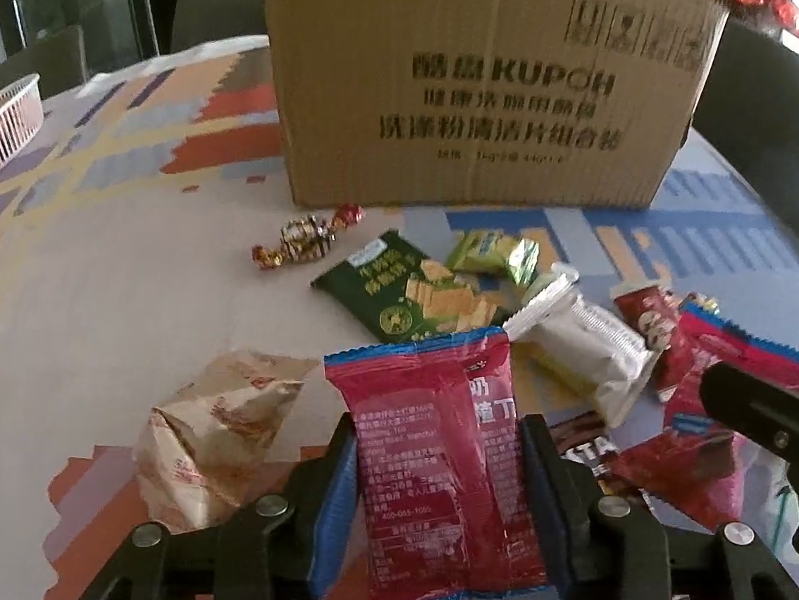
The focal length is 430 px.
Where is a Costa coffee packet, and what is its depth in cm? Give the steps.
Position in the image: (578, 340)
Edge pixels: (557, 376), (613, 314)
Apparent size = sqrt((613 - 557)^2 + (376 - 314)^2) = 84 px
Actual size ≈ 3.5 cm
Depth = focal length * actual size / apparent size = 430 * 3.5 / 84 = 17.9 cm
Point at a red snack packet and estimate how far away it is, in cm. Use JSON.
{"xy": [432, 409], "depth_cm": 11.3}
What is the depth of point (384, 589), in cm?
9.5
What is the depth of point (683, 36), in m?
0.161
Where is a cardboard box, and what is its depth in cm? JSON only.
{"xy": [440, 69], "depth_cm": 17.9}
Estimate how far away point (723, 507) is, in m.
0.119
